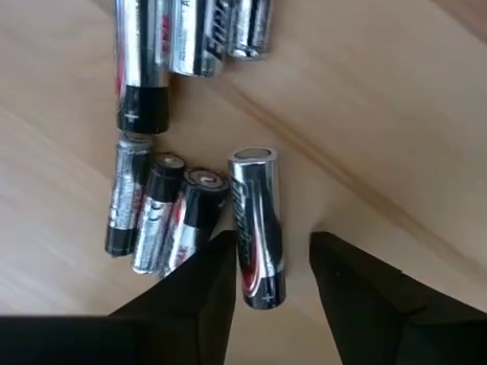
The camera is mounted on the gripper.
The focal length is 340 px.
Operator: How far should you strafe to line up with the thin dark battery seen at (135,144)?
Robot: left: 4 cm
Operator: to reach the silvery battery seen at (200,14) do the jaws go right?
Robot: nope
